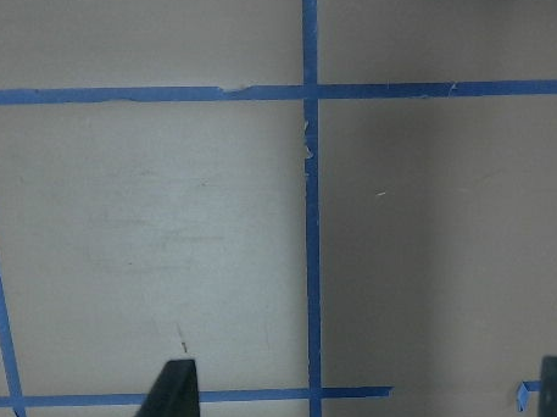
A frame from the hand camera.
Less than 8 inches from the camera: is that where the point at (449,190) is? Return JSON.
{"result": false}
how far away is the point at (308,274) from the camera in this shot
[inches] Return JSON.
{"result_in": 17.0}
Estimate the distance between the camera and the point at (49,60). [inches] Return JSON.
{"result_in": 15.9}
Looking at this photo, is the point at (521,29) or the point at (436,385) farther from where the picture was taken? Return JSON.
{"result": "point at (436,385)"}
